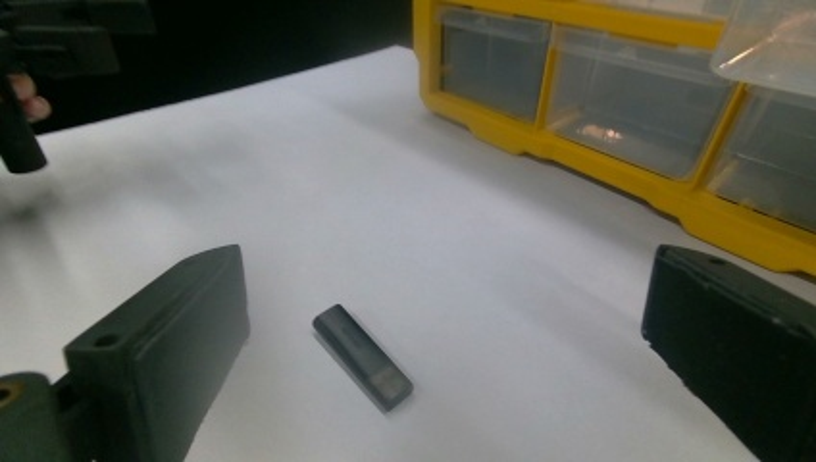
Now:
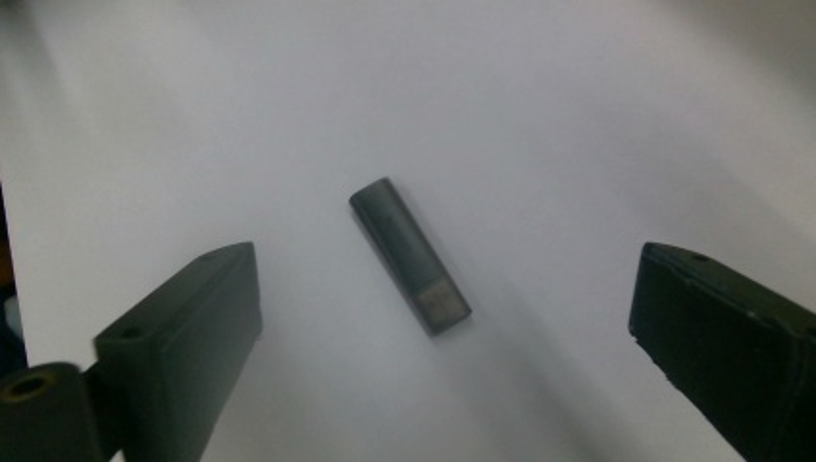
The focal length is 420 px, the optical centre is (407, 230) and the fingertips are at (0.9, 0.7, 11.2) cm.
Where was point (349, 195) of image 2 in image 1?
[311, 319]
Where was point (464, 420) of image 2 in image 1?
out of view
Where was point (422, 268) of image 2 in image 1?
[372, 360]
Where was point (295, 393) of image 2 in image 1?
out of view
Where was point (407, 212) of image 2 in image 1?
[357, 326]
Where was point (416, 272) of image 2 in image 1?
[367, 363]
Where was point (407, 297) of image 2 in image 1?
[362, 387]
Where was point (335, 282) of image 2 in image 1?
[303, 385]
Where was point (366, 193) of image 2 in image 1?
[325, 315]
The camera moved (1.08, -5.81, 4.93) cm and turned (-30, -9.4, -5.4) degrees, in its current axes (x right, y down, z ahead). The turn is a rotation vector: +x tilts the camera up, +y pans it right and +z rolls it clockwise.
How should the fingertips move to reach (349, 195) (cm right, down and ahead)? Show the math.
Match in image 1: (311, 319)
Lens distortion: small
Corrected for the turn = (311, 319) rotated by (30, 9.4, 5.4) degrees = (384, 87)
Shift in y = 87 - 195 = -108 px
Pixels from centre = 87 - 230 = -143 px
Depth = (focal length · move down - pixels from centre · move ahead) / shift = (420 · (-5.81) - (-143) · 4.93) / (-108) = (-2440.2 - (-704.99)) / (-108) = -1735.21 / (-108) = 16.1 cm
Right of the camera = (x - centre x) · depth / focal length = (349 - 407) · 16.1 / 420 = -2.2 cm
Down from the camera = (y - centre y) · depth / focal length = (195 - 230) · 16.1 / 420 = -1.3 cm
Offset = (right, down, depth) - fingertips = (-2.2, -1.3, 16.1) - (0.9, 0.7, 11.2) = (-3.1, -2.0, 4.9) cm
Between the fingers? no
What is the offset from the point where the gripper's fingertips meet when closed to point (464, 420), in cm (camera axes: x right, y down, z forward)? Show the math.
Match in image 1: out of view, so can't triangulate
Depth by eye ≈ 13.4 cm
Right of the camera = (x - centre x) · depth / focal length = (464 - 407) · 13.4 / 420 = 1.8 cm
Down from the camera = (y - centre y) · depth / focal length = (420 - 230) · 13.4 / 420 = 6.1 cm
Offset = (right, down, depth) - fingertips = (1.8, 6.1, 13.4) - (0.9, 0.7, 11.2) = (0.9, 5.4, 2.2) cm
Between the fingers? no
